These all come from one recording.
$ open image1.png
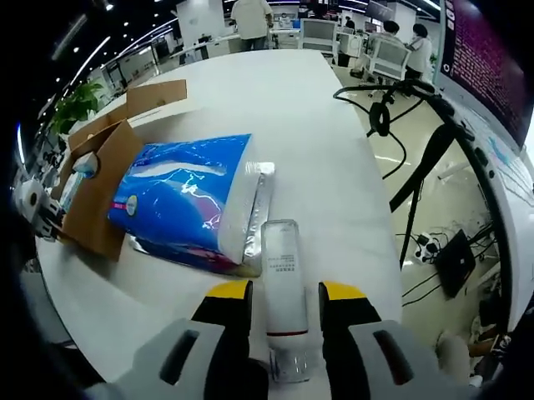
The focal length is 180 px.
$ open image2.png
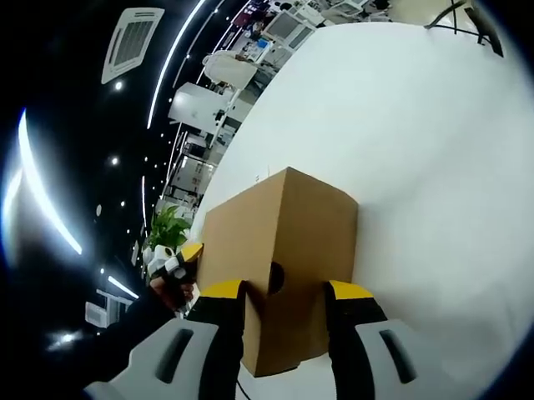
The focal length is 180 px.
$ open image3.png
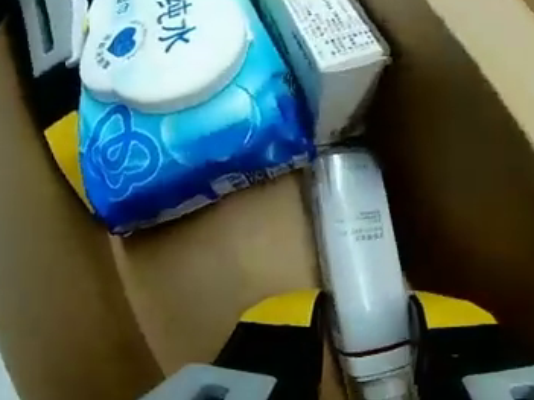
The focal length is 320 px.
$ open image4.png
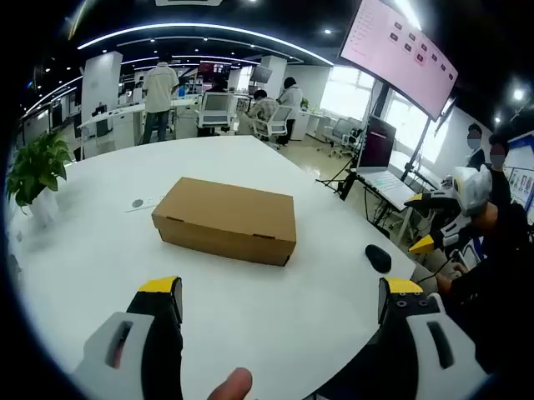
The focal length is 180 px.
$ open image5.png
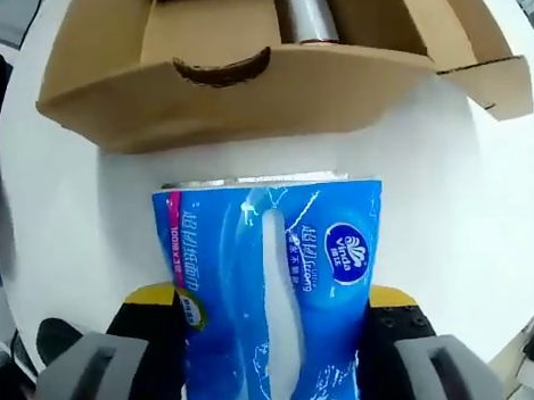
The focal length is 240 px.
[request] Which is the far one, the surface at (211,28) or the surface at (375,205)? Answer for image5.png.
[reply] surface at (211,28)
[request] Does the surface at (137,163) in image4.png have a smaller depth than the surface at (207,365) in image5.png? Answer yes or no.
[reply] no
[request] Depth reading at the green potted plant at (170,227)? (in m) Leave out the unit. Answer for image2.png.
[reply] 0.703
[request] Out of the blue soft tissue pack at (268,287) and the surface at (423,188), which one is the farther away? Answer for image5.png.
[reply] surface at (423,188)
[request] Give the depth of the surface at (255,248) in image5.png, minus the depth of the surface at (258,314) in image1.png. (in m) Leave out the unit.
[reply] -0.039
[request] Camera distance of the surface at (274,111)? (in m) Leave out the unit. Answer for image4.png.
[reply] 2.574
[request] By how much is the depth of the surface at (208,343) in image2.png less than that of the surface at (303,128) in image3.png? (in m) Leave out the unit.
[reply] 0.070
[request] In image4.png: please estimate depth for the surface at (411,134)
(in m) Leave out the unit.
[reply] 3.211
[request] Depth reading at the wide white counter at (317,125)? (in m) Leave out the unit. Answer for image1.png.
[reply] 0.234
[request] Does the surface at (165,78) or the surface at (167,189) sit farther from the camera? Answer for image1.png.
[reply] surface at (165,78)
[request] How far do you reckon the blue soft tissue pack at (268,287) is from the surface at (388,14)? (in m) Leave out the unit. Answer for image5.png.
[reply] 0.128
